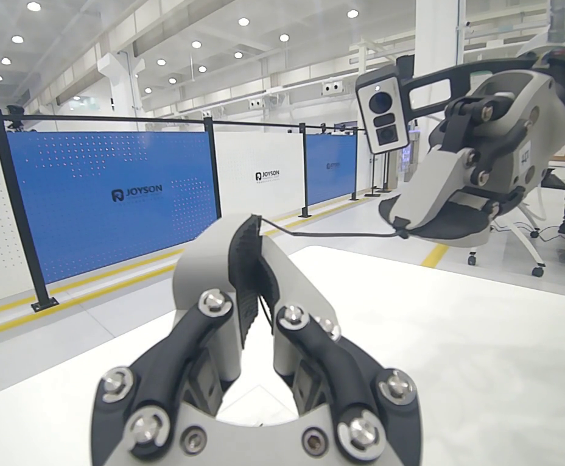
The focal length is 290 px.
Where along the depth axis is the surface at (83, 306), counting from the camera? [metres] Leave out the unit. 1.658
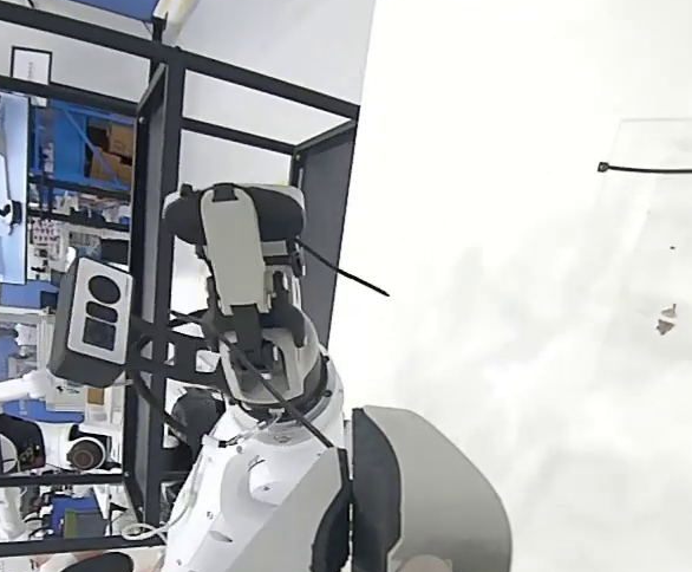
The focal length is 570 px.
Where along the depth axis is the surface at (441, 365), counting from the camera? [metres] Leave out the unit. 0.493
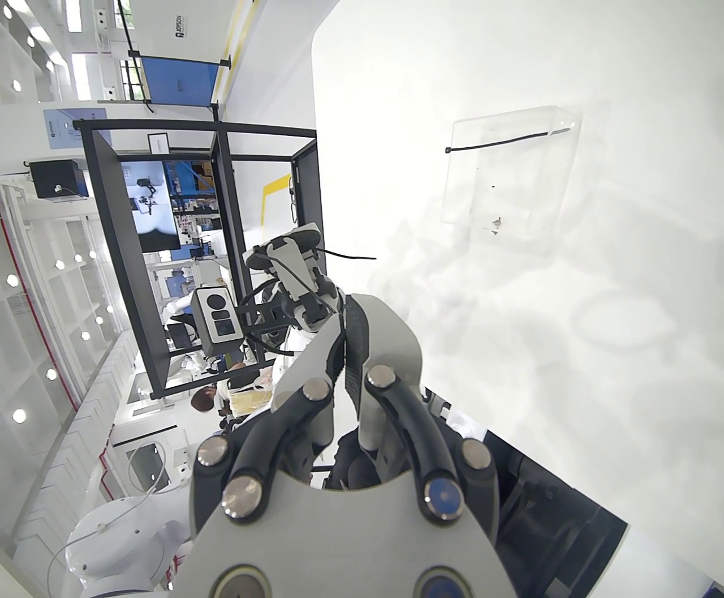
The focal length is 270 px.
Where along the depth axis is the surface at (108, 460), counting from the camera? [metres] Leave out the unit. 3.664
